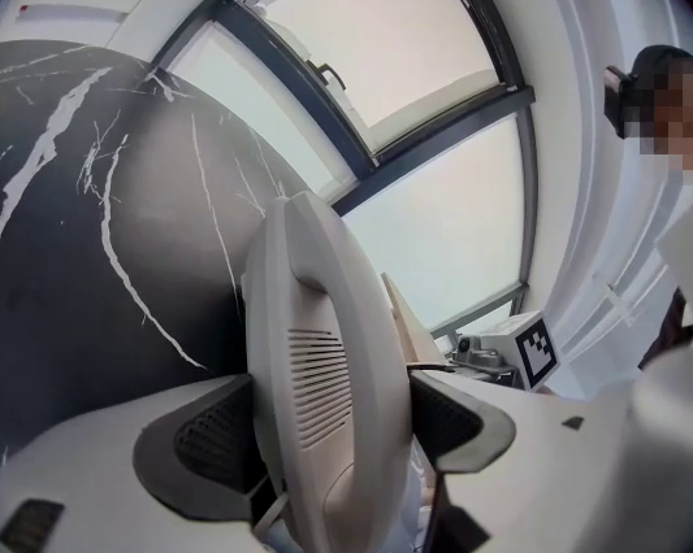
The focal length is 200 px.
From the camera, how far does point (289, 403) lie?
84mm

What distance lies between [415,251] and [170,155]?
1174 millimetres

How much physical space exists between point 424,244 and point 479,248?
0.46 meters

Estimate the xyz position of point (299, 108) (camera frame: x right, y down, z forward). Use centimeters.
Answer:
(-16.5, -62.7, 58.3)

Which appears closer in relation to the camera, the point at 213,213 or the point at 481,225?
the point at 213,213

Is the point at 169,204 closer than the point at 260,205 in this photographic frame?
Yes

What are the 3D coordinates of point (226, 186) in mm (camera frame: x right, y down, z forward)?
(-132, -102, 186)

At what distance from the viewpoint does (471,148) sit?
76.3 cm

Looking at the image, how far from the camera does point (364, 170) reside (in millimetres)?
749

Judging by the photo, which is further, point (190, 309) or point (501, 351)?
point (501, 351)

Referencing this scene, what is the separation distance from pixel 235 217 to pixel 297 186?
282mm

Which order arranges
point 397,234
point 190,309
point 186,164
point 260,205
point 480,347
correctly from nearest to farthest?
point 190,309, point 186,164, point 480,347, point 260,205, point 397,234

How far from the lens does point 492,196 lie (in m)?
0.95

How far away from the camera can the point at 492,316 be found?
6.489ft

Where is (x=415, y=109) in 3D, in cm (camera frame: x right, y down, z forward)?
(29.1, -68.8, 64.6)

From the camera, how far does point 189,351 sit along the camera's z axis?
3.23 inches

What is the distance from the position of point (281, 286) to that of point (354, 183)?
78.9cm

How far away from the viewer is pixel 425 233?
1064mm

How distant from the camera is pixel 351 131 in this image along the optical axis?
65.4 cm

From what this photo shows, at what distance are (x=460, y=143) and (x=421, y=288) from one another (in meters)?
0.97

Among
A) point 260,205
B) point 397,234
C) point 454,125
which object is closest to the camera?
point 260,205

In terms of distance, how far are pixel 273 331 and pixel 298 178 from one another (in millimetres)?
466

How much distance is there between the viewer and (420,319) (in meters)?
1.72
